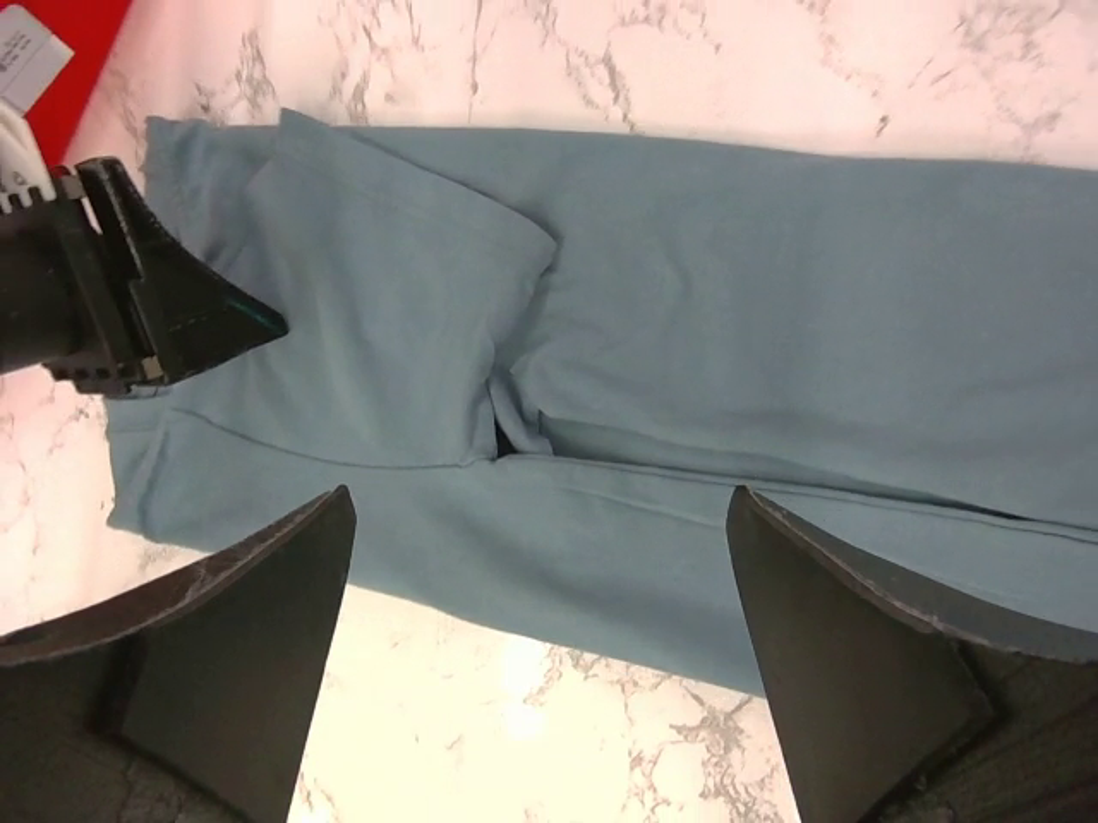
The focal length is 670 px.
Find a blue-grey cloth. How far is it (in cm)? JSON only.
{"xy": [683, 321], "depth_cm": 32.4}
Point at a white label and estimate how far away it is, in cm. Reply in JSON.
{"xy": [31, 55], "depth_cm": 27.2}
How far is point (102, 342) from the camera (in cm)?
28.8
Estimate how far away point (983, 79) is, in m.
0.28
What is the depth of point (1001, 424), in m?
0.28
